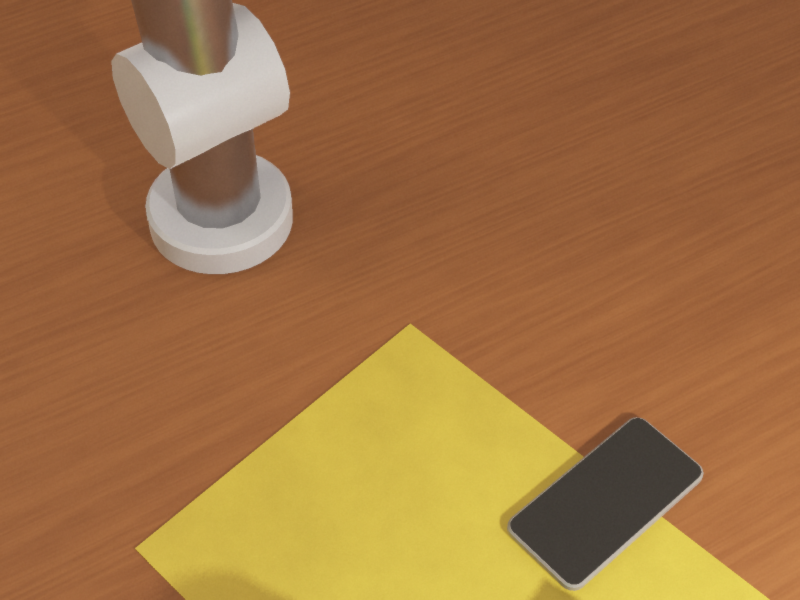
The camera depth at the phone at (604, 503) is 0.996m.
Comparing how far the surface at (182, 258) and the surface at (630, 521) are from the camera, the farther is the surface at (182, 258).
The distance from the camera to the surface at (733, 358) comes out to 1.099m.
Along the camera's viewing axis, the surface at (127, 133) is 1.270m out.
